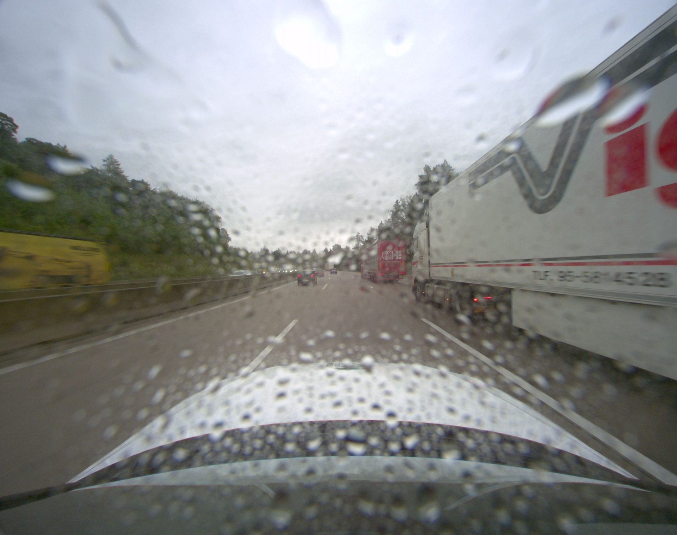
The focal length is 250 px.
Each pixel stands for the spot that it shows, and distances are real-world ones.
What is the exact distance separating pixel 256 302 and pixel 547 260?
11.0m

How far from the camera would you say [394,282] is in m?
22.5

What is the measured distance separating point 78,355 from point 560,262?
334 inches

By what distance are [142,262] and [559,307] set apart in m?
52.8

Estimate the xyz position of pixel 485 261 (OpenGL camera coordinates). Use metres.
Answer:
(3.29, 0.10, -5.85)

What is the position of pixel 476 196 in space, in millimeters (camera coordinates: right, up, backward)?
(3207, 1645, -6091)

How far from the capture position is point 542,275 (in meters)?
4.09

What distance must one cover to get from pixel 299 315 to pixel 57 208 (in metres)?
62.2

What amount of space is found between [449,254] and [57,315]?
33.1ft

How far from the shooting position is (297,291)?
58.6 feet

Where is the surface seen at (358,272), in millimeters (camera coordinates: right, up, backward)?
(1329, -605, -22549)

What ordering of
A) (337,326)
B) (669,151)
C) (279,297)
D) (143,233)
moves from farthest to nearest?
(143,233) → (279,297) → (337,326) → (669,151)

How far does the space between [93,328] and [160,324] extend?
4.64 ft

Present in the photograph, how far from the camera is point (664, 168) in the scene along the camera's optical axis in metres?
2.55

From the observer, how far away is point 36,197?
3929cm

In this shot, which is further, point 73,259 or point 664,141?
point 73,259

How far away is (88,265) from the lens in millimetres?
18023

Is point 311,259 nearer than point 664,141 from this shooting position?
No

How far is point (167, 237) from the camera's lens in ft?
171

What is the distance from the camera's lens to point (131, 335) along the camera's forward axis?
243 inches

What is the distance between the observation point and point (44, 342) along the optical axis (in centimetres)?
550

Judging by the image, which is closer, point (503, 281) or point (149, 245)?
point (503, 281)

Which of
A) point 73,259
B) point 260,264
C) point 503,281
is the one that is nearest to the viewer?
point 503,281
